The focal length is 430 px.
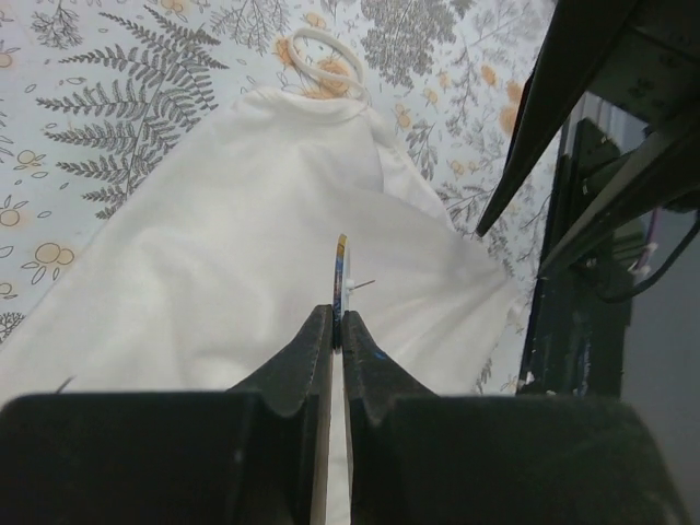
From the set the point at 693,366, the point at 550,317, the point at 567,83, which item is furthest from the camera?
the point at 693,366

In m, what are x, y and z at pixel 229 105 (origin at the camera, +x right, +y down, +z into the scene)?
(-0.073, -0.104, 0.277)

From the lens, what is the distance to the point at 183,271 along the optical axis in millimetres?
238

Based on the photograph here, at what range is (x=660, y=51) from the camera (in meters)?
0.143

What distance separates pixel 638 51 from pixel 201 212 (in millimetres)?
217

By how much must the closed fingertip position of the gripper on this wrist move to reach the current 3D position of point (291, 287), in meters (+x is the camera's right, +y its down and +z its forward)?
(-0.030, -0.005, 0.117)

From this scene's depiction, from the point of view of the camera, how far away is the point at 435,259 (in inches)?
12.83

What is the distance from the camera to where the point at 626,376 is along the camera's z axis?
41.4 centimetres

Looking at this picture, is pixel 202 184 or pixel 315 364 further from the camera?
pixel 202 184

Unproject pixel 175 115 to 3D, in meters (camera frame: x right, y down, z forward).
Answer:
(-0.102, -0.093, 0.262)

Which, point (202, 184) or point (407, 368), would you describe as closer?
point (407, 368)

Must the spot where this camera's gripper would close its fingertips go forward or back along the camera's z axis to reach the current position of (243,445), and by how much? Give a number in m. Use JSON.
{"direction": "back", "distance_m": 0.109}

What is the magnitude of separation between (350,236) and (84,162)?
6.44 inches

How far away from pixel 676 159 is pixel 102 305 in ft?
0.813

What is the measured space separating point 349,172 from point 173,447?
0.291m

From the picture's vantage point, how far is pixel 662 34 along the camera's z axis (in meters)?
0.137

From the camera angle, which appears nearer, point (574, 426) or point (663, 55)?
point (574, 426)

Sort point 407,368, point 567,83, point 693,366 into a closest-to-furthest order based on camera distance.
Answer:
1. point 407,368
2. point 567,83
3. point 693,366

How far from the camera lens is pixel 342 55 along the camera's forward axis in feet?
1.114

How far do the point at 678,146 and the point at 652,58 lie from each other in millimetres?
38

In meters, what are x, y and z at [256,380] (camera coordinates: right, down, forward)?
(-0.017, 0.023, 0.085)

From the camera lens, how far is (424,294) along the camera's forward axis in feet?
1.035

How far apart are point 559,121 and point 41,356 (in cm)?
24.2

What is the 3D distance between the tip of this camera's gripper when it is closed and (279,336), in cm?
11.2

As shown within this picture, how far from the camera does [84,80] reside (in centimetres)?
24.2

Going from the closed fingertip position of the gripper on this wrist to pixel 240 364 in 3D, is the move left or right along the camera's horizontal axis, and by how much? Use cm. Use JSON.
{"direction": "left", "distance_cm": 5.5}

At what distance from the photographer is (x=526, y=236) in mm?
392
